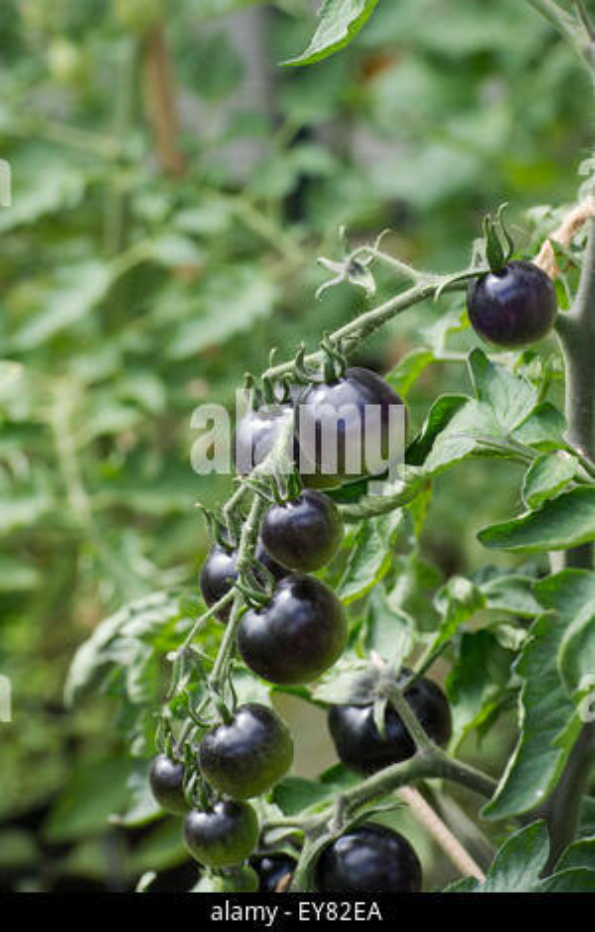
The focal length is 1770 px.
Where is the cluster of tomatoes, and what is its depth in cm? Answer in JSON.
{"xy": [318, 625], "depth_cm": 45.1}
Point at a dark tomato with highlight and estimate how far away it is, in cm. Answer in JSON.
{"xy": [294, 631], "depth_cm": 44.7}
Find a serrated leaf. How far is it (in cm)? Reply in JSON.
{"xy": [538, 724], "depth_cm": 46.1}
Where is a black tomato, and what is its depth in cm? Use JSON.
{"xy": [397, 736], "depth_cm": 52.6}
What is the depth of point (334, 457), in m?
0.462
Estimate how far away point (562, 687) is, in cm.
46.1
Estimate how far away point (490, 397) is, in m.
0.489
